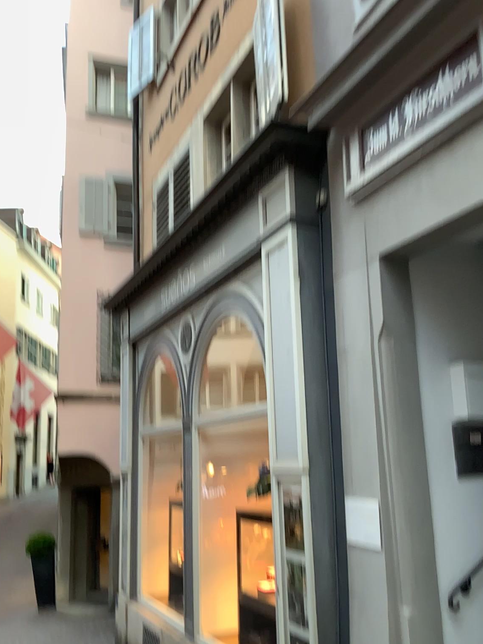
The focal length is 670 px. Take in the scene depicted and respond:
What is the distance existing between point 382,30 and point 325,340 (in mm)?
1966

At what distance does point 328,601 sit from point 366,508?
0.67 m

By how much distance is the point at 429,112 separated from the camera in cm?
352

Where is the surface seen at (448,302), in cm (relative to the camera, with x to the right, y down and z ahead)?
(131, -12, 422)

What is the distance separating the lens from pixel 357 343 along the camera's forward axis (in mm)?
4157

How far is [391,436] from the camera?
3.88 metres

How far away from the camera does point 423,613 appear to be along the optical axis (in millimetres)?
3665

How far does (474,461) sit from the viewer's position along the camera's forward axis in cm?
399

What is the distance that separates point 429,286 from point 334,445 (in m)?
1.22

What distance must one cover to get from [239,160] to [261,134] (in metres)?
0.28

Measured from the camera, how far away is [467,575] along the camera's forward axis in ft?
12.6

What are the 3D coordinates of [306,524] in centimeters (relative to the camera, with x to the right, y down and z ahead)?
(43, 133, 440)

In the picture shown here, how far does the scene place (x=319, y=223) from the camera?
4.78 m

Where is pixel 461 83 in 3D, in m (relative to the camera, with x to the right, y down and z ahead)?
(1.08, -1.16, 3.29)

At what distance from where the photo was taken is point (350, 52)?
3.83 m

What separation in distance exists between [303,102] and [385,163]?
764 mm

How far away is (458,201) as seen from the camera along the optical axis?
11.1ft
